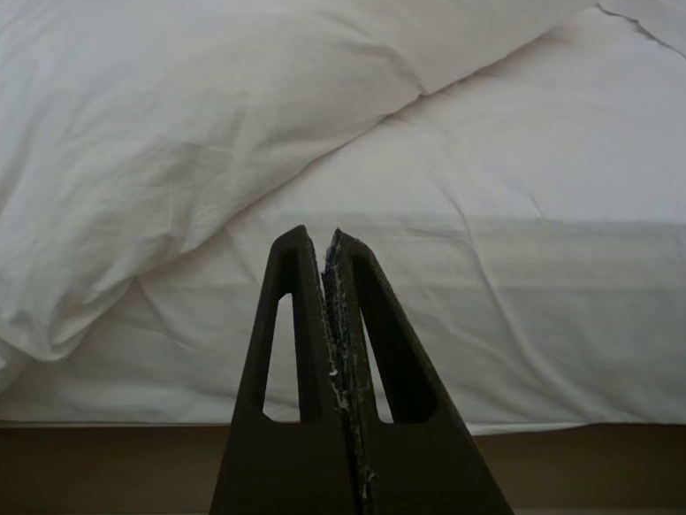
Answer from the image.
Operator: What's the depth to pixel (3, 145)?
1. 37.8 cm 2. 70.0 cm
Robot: 1
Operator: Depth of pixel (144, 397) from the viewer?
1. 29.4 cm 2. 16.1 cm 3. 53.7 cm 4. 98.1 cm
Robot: 3
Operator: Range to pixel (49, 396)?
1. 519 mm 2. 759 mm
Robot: 1
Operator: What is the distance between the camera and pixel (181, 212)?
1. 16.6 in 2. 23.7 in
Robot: 1
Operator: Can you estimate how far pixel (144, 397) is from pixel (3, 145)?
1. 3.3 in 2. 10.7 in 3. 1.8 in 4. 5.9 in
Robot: 2
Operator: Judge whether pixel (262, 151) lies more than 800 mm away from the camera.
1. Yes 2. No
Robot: 2
